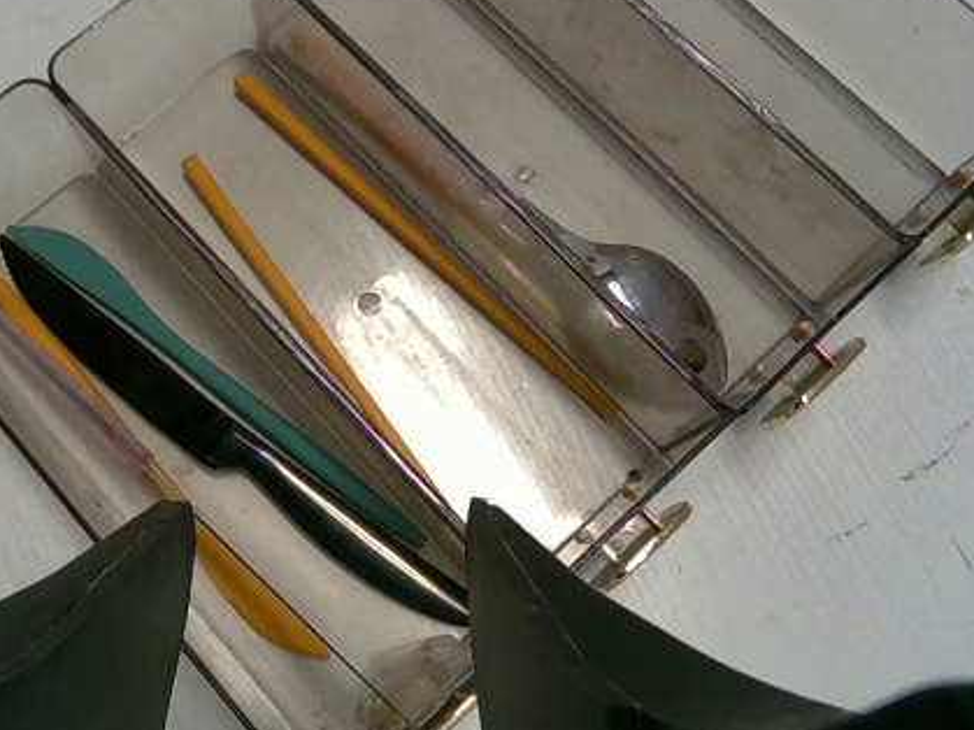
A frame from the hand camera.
If the gripper were to line up with the silver spoon at pixel (656, 298), would it shift left or right? Answer in a sentence.
Pretty sure it's right.
Check whether the teal knife at pixel (205, 377) sits less than 10 cm away from the jaw tips.
no
Determine the axial distance between the fingertips and the black knife at pixel (321, 517). Round it. Tell me briefly.
9 cm from the fingertips.
